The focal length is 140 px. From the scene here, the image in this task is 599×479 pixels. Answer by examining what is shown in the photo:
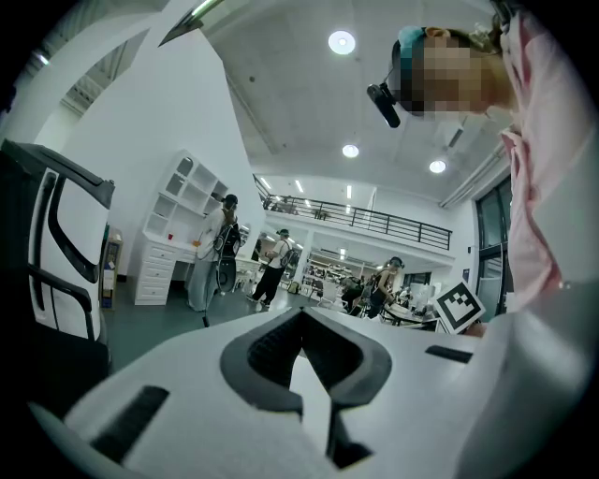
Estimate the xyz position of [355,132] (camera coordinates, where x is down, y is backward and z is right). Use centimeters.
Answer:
(-383.6, -415.2, 200.6)

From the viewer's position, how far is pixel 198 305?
1486 mm

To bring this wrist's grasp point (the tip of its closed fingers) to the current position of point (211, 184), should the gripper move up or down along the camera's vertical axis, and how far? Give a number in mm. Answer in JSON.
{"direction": "up", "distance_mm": 891}

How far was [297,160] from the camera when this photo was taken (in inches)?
230.13

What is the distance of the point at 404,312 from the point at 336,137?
5.808 meters

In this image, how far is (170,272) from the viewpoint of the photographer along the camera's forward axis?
4.135 feet

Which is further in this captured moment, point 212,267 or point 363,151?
point 363,151

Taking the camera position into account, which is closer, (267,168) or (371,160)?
(371,160)

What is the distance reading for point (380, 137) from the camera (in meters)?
3.963

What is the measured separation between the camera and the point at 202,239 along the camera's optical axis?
61.03 inches

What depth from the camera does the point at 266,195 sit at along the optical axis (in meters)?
6.226

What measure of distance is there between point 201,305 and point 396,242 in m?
5.121

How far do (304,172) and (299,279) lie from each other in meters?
4.426

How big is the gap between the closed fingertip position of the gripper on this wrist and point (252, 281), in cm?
342.8

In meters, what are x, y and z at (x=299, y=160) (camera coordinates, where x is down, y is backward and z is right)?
(-3.525, -5.823, -0.005)

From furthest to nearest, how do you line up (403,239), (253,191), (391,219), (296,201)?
(296,201), (391,219), (403,239), (253,191)

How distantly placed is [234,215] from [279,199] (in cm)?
475.0

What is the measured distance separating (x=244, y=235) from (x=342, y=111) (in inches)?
193.51

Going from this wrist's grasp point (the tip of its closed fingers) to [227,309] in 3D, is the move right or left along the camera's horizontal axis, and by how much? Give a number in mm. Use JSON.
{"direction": "left", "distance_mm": 1112}

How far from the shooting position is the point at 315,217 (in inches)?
222.01

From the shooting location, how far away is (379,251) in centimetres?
457.2

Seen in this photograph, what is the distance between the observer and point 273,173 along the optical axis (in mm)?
6242

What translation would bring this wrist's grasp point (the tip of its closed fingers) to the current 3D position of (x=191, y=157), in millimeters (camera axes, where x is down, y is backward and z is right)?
(-1130, -1327, -1425)

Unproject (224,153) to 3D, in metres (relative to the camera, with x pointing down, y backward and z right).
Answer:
(-1.450, -2.016, -1.270)

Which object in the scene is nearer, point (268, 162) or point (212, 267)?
point (212, 267)

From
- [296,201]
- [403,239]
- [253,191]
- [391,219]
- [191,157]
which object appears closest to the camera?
[191,157]

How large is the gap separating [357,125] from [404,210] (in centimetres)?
356.0
